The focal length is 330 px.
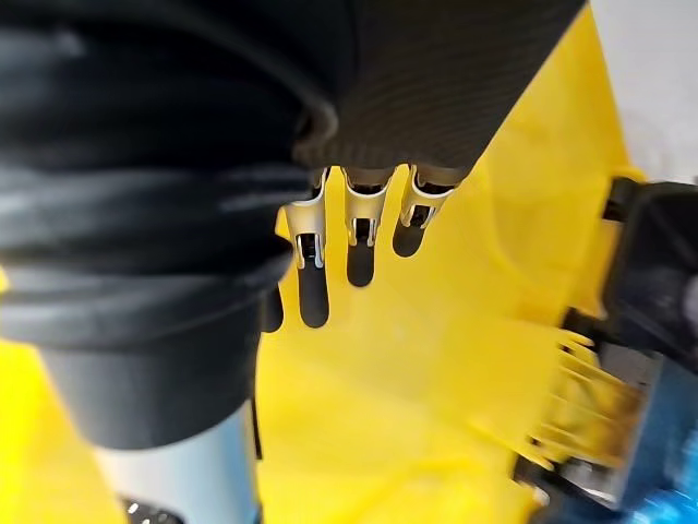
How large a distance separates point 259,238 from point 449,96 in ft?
0.150

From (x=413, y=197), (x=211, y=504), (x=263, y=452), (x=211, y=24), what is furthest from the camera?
(x=263, y=452)

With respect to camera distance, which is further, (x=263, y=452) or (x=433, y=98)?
(x=263, y=452)

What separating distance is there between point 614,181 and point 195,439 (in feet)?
1.171

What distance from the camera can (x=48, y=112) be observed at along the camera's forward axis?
3.6 cm

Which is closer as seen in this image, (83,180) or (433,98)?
(83,180)

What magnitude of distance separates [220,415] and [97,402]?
0.063 ft

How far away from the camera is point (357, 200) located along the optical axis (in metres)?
0.126

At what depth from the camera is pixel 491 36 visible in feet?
0.170

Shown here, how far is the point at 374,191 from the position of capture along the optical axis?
120 mm

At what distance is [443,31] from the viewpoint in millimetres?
51

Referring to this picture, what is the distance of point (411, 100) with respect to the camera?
63mm

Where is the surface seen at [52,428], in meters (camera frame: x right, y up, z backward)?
(-0.124, -0.066, -0.142)

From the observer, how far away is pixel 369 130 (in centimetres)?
7.0

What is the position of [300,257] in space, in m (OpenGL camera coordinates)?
(-0.016, 0.008, -0.138)

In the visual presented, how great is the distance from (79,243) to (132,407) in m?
0.027

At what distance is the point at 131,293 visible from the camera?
0.152 ft

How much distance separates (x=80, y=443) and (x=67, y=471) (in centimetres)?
1.7

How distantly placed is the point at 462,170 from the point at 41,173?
9.4cm

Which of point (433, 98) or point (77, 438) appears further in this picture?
point (77, 438)

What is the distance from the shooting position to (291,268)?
0.166m

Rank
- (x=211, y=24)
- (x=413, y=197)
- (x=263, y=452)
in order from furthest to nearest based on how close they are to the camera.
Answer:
(x=263, y=452) > (x=413, y=197) > (x=211, y=24)

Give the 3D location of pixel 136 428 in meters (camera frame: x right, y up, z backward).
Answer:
(-0.033, -0.025, -0.054)
